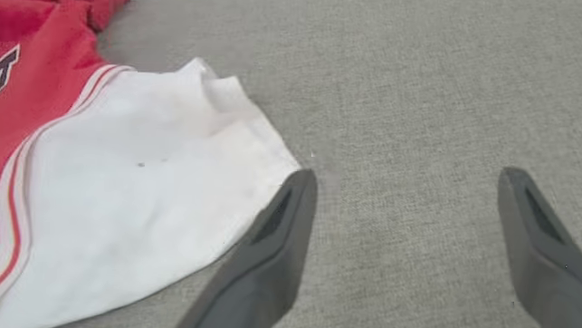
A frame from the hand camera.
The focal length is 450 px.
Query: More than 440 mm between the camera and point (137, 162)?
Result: nope
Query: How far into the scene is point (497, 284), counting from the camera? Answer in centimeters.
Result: The camera is 15.0 cm from point (497, 284).
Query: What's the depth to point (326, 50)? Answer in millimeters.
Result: Looks like 258 mm.
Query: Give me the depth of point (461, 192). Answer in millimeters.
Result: It's about 175 mm away.
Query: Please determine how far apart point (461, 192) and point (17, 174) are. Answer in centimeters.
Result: That's roughly 18.7 cm.
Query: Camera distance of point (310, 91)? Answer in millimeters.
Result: Around 238 mm.
